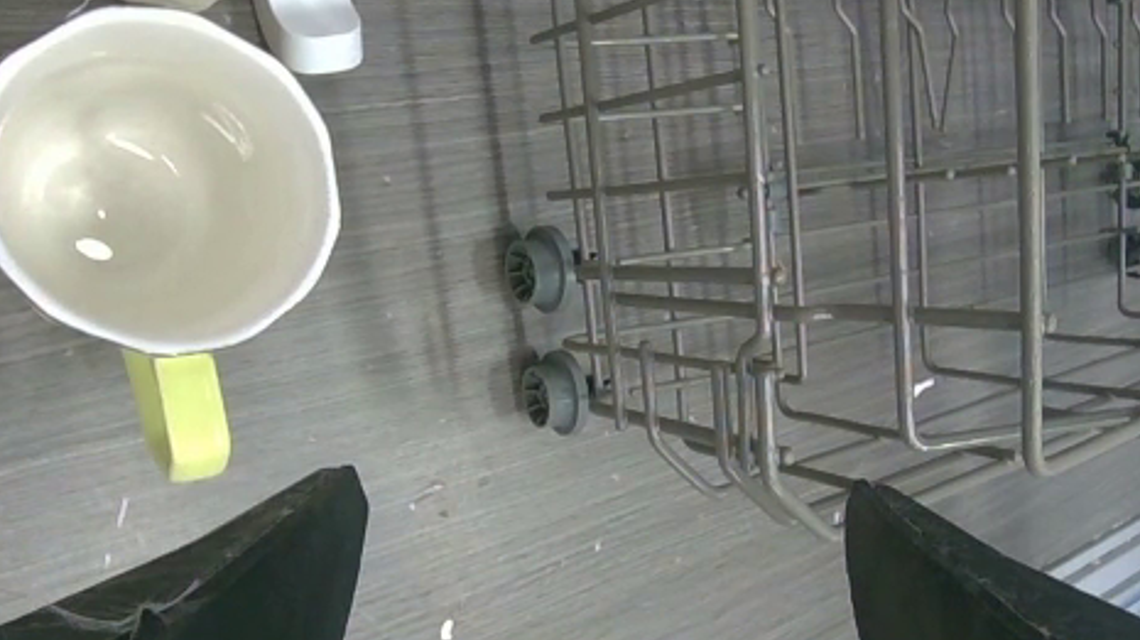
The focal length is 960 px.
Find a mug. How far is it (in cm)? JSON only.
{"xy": [150, 158], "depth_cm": 31.1}
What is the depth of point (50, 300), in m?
0.216
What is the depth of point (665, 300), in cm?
41.6
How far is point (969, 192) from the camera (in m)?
0.572
